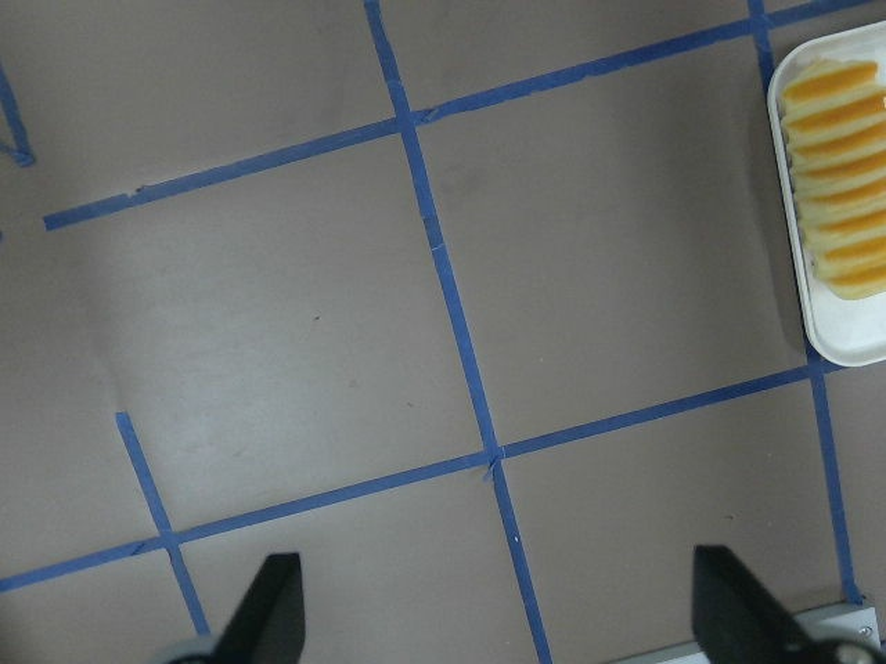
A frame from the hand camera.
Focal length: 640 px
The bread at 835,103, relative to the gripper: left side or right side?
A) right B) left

A

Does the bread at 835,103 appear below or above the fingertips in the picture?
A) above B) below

A

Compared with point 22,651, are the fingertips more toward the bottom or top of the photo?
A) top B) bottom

A

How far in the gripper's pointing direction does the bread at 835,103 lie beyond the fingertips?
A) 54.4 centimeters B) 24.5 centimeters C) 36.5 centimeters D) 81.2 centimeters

B

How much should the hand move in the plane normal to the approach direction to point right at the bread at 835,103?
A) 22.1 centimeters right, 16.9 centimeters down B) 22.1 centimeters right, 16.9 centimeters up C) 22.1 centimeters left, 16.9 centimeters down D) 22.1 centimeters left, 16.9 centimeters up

B

